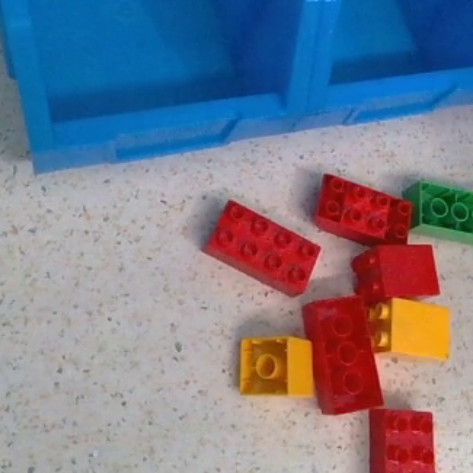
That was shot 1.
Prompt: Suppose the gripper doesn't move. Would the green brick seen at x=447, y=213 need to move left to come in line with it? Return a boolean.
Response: true

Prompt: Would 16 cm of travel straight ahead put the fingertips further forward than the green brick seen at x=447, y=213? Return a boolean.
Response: false

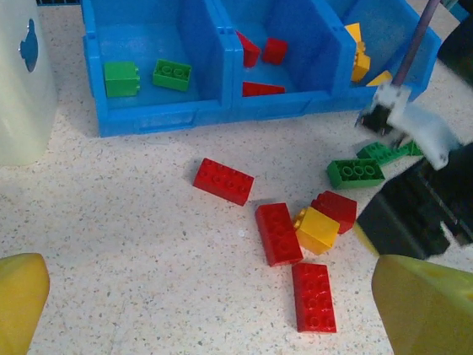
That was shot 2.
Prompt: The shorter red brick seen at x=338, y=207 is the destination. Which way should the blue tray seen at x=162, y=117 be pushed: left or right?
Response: right

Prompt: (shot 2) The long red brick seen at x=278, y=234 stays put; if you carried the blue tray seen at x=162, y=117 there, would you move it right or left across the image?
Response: right

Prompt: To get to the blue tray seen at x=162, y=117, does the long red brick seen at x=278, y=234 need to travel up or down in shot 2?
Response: up

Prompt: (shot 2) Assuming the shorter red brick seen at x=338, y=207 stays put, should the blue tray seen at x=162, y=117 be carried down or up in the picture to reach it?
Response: down

